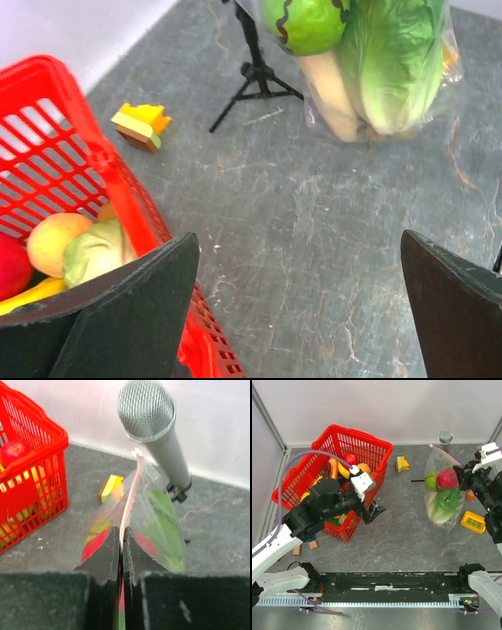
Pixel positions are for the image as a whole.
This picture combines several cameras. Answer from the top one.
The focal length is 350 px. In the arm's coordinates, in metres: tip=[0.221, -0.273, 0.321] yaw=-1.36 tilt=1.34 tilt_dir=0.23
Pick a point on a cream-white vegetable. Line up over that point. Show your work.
Cream-white vegetable: pixel (328, 93)
Spot straight below the gripper: (324, 323)
Offset right in the picture ≈ 0.017 m
Offset up in the picture ≈ 0.221 m
Picture right, in the arm's axes = (cos(yaw), sin(yaw)) = (cos(-1.36), sin(-1.36)) = (0.209, -0.978)
Picture up, in the arm's axes = (-sin(yaw), cos(yaw)) = (0.978, 0.209)
Move = offset right × picture right + offset up × picture up = 0.017 × (0.209, -0.978) + 0.221 × (0.978, 0.209) = (0.220, 0.030) m
Target = tip + move = (0.221, -0.273) + (0.220, 0.030) = (0.441, -0.243) m
Length of the move = √(0.220² + 0.030²) = 0.222 m
Lined up before the move (within 0.02 m)? 0.222 ≥ 0.02, so no
